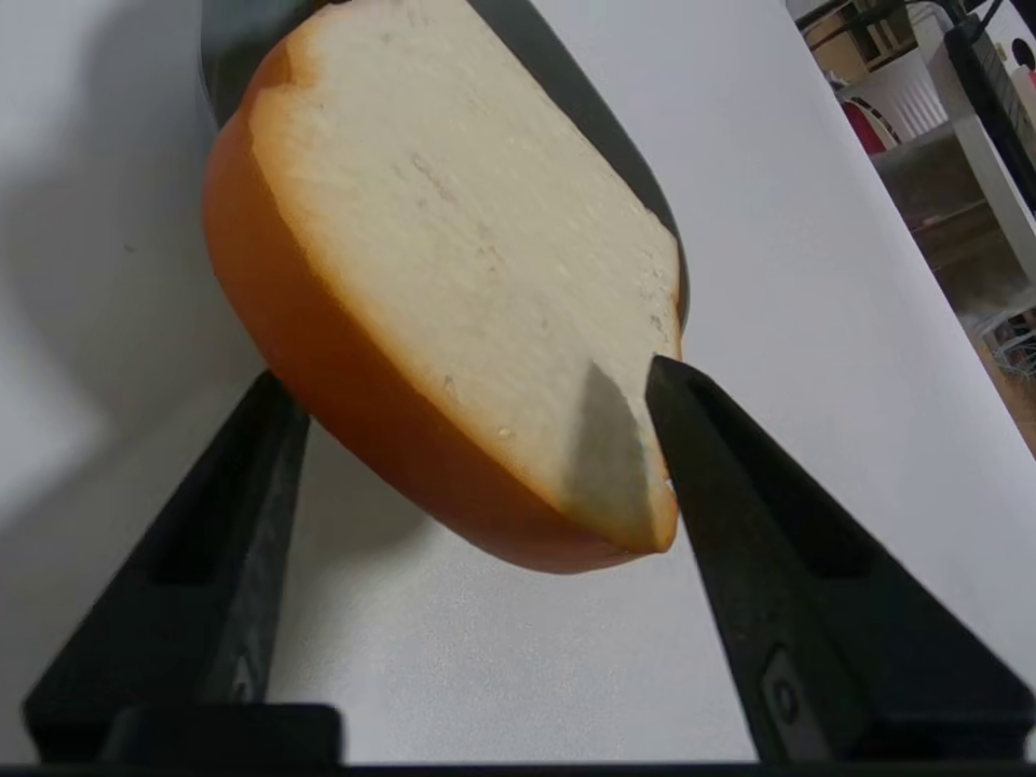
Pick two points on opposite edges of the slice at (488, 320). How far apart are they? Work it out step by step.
Physical size ~ 10.0 cm
Opposite edges: (261, 64), (675, 531)
Apparent size = sqrt((675 - 261)**2 + (531 - 64)**2) = 624 px
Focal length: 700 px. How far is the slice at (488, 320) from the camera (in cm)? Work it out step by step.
Depth = focal length * physical size / apparent size = 700 * 10.0 / 624 = 11.2 cm
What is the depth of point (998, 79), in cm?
83.6
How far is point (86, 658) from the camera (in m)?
0.068
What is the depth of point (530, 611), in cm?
16.0
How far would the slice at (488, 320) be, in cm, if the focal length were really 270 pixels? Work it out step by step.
Depth = focal length * physical size / apparent size = 270 * 10.0 / 624 = 4.3 cm
